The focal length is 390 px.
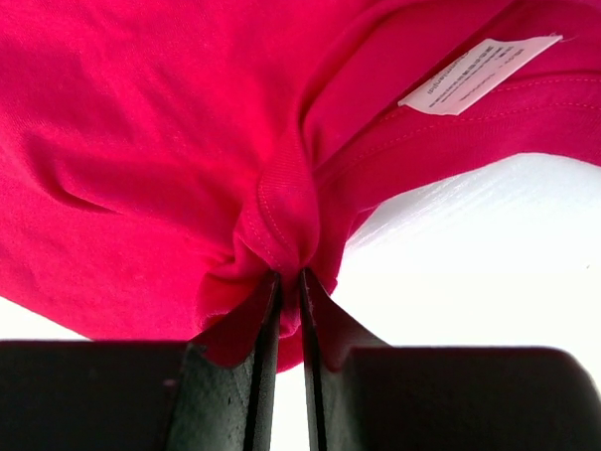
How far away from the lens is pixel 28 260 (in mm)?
175

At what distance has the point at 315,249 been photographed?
0.134 metres

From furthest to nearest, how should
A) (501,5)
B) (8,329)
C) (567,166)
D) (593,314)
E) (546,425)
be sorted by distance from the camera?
(8,329) → (593,314) → (567,166) → (501,5) → (546,425)

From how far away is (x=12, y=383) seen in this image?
0.031 m

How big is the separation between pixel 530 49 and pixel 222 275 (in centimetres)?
12.7

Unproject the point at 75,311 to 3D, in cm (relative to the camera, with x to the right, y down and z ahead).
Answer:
(-11.2, 4.3, 19.1)

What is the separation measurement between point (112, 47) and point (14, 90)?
0.125 ft

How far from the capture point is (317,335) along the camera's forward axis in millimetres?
83

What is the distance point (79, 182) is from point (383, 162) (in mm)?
110

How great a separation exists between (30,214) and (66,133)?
53 millimetres

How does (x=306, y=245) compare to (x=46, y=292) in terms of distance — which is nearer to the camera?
(x=306, y=245)

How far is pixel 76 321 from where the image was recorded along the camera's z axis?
7.66 inches

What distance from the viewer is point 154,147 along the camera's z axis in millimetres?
137

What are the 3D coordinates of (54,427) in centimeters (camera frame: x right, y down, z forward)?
(-1.9, 1.5, 2.9)

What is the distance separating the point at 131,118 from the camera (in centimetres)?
13.2

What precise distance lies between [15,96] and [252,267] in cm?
9.9

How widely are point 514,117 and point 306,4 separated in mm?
72

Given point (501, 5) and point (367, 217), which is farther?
point (367, 217)

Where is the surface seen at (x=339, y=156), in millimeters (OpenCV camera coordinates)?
(13, -23, 129)

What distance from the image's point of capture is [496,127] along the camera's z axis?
0.397 feet

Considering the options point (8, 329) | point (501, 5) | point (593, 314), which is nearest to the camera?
point (501, 5)

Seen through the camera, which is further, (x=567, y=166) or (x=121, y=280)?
(x=121, y=280)

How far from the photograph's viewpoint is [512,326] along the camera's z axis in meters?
0.182
